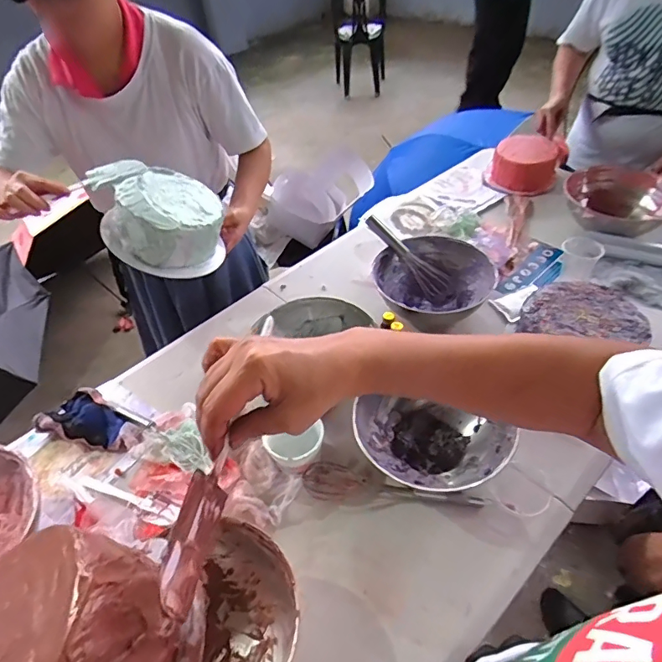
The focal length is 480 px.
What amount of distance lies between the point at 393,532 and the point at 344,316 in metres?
0.41

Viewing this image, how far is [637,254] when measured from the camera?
1.09m

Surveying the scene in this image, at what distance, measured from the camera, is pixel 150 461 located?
2.589ft

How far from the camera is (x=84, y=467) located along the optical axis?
2.748 ft

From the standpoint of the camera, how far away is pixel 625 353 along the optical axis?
1.166 ft

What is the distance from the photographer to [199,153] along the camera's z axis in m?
1.02

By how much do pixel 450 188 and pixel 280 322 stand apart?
0.74 m

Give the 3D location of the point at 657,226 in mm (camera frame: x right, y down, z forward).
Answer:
(725, -232, 1070)

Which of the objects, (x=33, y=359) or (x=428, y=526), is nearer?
(x=428, y=526)

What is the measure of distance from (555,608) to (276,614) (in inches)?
38.27

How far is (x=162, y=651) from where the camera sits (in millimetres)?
325

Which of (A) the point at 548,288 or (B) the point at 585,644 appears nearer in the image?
(B) the point at 585,644

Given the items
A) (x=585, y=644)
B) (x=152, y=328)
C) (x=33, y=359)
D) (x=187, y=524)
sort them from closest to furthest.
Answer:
(x=585, y=644)
(x=187, y=524)
(x=152, y=328)
(x=33, y=359)

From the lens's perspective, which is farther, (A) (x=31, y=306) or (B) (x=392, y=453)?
(A) (x=31, y=306)

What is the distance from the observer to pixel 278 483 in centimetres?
78.7

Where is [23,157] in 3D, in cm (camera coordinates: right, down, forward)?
(-61.4, -34.5, 95.9)

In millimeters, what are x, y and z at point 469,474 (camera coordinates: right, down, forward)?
(215, 223, 747)

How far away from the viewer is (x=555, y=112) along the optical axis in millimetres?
1473

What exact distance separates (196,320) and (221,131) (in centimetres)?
48.7

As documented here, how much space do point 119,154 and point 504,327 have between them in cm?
84.0

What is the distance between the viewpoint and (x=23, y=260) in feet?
6.57

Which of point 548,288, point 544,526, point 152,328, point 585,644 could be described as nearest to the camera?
point 585,644

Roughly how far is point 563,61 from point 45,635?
1817 millimetres
